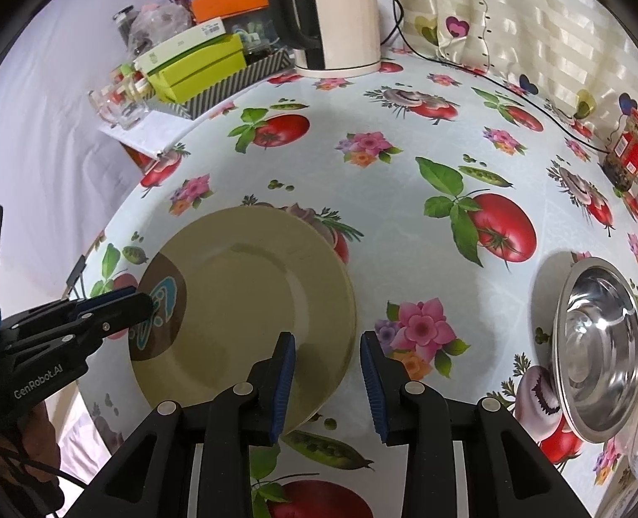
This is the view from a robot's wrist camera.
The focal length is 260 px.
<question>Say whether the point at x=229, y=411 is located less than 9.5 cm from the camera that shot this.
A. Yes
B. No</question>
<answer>A</answer>
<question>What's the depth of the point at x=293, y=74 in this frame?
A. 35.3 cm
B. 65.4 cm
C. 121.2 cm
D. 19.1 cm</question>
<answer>A</answer>
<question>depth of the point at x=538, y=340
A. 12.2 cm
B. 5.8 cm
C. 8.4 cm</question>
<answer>A</answer>
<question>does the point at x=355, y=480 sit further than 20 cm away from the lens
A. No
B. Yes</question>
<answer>A</answer>
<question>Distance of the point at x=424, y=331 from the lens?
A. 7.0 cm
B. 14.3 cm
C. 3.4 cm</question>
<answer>B</answer>
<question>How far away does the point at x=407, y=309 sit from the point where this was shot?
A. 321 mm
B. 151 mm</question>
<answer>B</answer>
